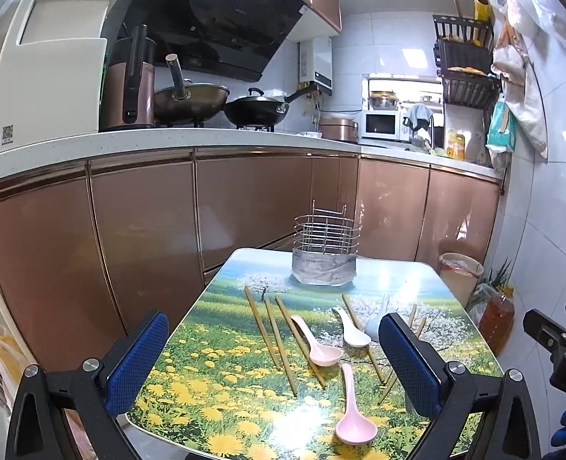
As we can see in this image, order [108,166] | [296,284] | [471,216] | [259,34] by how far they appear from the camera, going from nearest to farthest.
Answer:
[108,166] → [296,284] → [259,34] → [471,216]

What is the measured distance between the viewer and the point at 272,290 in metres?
0.52

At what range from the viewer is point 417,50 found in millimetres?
1360

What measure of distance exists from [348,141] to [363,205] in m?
0.57

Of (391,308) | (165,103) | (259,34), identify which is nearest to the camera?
(391,308)

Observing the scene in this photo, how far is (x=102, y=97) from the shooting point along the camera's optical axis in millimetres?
393

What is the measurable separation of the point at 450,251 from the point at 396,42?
65.24 inches

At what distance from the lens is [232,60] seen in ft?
3.42

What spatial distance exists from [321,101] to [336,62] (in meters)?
0.41

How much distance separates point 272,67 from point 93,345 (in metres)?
1.72

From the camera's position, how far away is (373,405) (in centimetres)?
24.5

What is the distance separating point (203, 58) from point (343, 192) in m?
1.01

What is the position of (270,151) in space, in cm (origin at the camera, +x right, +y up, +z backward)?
(-3.9, 24.8, -75.7)

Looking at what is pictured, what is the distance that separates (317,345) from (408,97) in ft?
6.69

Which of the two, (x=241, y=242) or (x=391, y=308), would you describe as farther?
(x=241, y=242)

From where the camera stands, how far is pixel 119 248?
432 mm

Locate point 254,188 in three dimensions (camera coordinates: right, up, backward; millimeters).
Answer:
(-86, 126, -739)

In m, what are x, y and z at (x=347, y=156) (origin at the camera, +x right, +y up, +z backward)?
(0.347, 0.392, -1.260)

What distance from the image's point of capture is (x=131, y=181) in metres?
0.43

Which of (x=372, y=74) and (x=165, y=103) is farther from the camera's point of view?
(x=372, y=74)

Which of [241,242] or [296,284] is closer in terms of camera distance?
[296,284]

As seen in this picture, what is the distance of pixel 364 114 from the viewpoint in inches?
69.77

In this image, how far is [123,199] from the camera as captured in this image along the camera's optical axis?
0.42 metres
